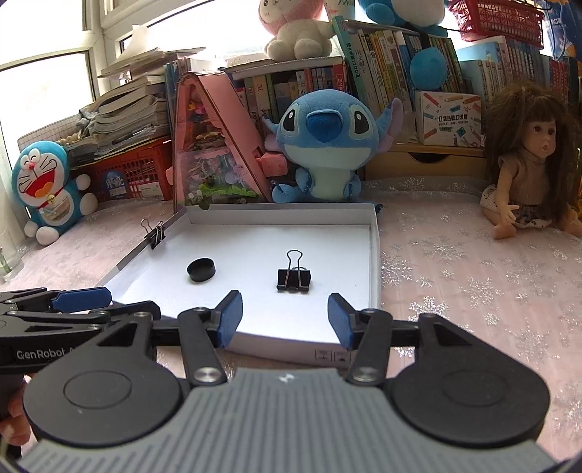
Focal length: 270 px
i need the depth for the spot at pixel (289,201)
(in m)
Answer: roughly 0.385 m
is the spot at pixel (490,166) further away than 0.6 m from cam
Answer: no
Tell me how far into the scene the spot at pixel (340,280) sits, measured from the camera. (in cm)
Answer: roughly 28.1 cm
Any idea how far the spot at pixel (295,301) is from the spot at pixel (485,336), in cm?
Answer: roughly 19.1 cm
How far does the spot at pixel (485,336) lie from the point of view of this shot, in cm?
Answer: roughly 18.3 cm
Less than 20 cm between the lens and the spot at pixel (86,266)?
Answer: no
